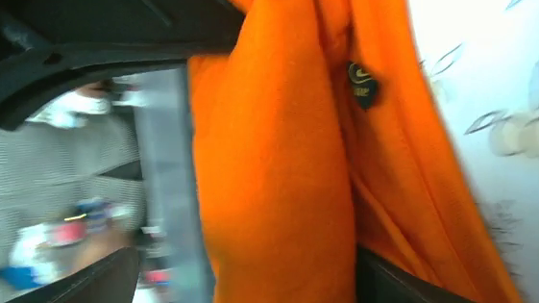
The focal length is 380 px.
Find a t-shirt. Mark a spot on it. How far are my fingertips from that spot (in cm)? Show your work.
Where the fingertips would meet: at (242, 255), depth ~ 14.9 cm
T-shirt: at (275, 184), depth ~ 11.7 cm
Ahead = object depth - fingertip depth = 11.7 - 14.9 = -3.2 cm
Right of the fingertips ~ 1.0 cm
Down from the fingertips ~ -2.6 cm
Straight-line distance = sqrt(ahead**2 + right**2 + down**2) = sqrt((-3.2)**2 + 1.0**2 + (-2.6)**2) = 4.2 cm
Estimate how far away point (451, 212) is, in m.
0.106
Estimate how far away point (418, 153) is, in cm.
11.3
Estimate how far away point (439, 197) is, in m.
0.109
